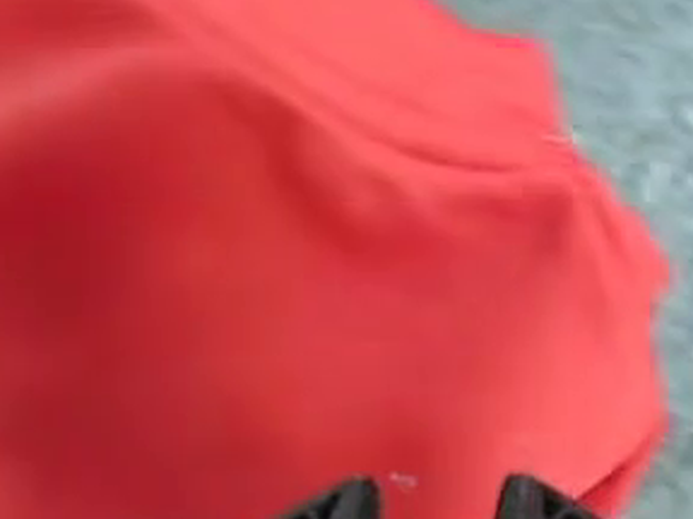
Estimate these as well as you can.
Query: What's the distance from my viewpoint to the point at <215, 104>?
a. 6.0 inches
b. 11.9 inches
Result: a.
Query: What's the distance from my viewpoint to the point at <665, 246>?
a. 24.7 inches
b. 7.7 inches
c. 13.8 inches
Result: b.
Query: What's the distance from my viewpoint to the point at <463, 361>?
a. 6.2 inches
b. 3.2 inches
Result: a.
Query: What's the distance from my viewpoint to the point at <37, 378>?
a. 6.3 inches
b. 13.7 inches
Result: a.
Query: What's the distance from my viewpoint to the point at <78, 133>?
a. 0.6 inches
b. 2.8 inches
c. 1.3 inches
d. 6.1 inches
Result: d.
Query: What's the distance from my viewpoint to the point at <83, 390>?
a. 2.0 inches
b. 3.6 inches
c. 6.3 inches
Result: c.
